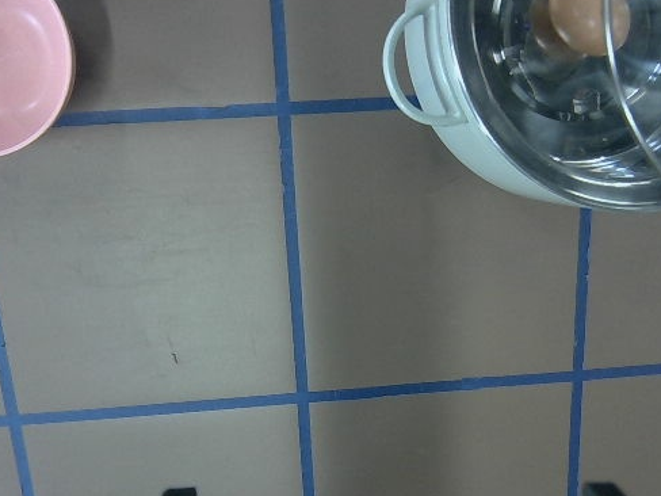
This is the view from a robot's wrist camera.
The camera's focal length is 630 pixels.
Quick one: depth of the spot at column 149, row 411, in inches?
20.5

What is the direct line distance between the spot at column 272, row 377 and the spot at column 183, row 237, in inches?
5.4

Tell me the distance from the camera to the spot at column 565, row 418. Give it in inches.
21.5

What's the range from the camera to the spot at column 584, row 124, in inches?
17.7

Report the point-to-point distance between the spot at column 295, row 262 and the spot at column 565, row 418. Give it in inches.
10.9

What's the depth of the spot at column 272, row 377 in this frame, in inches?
20.5

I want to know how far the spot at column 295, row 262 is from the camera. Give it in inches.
19.8

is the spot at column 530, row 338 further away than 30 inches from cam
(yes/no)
no

